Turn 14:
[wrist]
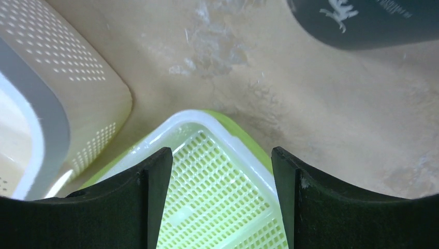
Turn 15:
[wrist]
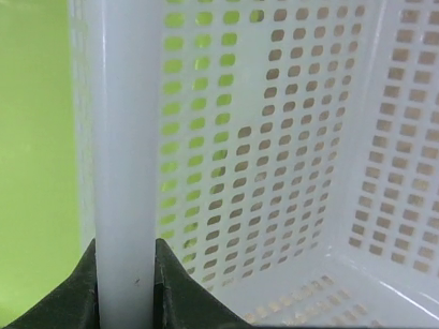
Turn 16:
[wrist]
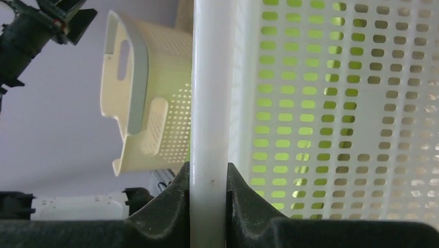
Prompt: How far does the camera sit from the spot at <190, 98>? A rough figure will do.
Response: 52 cm

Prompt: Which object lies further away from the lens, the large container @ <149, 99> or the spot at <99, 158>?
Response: The spot at <99, 158>

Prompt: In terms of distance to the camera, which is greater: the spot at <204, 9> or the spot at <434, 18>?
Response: The spot at <434, 18>

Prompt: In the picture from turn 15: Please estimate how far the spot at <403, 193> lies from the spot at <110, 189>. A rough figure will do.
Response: 24 cm

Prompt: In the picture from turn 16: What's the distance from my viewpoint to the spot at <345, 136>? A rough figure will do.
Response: 21 cm

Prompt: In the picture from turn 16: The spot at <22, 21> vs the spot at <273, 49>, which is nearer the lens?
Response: The spot at <273, 49>

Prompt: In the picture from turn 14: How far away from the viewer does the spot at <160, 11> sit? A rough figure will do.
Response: 31 cm

